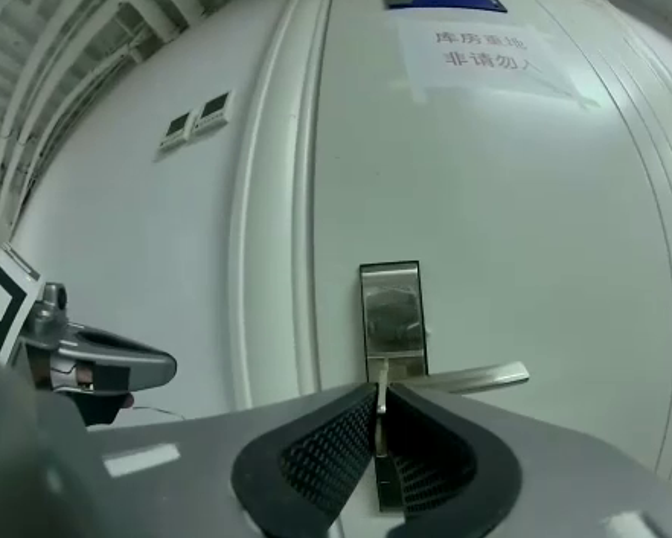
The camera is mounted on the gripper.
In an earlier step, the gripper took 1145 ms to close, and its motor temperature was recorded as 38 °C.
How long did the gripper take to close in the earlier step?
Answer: 1145 ms
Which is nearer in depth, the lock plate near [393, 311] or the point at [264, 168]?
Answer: the lock plate near [393, 311]
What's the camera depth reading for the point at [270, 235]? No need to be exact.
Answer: around 0.30 meters
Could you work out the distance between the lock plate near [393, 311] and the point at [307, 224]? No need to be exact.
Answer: around 0.15 meters
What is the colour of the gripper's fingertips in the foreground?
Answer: The gripper's fingertips are black.
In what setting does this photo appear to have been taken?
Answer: It appears to have been taken indoors, in front of a closed, pale door bearing a paper notice.
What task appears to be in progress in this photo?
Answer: The gripper appears to be operating the lock of a door.
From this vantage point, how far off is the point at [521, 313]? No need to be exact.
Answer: around 0.20 meters
